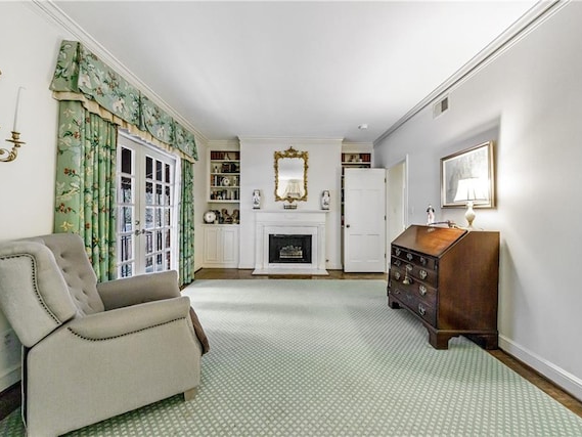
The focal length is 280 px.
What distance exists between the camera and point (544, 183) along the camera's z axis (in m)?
1.90

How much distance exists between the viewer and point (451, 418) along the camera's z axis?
152cm

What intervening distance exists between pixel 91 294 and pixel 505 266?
122 inches

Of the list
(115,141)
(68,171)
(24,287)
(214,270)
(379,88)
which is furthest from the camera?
(214,270)

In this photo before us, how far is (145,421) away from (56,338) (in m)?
0.64

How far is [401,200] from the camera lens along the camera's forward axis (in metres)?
5.43

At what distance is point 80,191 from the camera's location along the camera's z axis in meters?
2.12

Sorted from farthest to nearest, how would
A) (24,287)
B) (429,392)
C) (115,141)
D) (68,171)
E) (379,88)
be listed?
(379,88), (115,141), (68,171), (429,392), (24,287)

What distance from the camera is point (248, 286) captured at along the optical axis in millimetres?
4273

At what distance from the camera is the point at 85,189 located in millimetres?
2210

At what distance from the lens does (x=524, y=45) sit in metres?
2.08

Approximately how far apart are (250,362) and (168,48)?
267 centimetres

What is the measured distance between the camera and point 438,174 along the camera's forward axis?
3.32 metres

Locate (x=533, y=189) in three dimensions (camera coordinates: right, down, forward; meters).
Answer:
(1.74, -0.20, 1.99)

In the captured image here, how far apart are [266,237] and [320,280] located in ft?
4.71

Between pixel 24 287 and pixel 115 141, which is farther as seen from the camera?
pixel 115 141

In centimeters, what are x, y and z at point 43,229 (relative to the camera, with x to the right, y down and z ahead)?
(-171, 8, 194)

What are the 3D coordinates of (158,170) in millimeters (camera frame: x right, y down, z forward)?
(-1816, -655, 3822)

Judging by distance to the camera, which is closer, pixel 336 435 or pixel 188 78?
pixel 336 435

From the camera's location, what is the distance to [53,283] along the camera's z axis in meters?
1.31

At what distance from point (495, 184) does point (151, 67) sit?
3.33 metres

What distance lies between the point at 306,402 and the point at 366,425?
0.35m

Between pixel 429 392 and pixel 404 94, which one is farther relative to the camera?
pixel 404 94
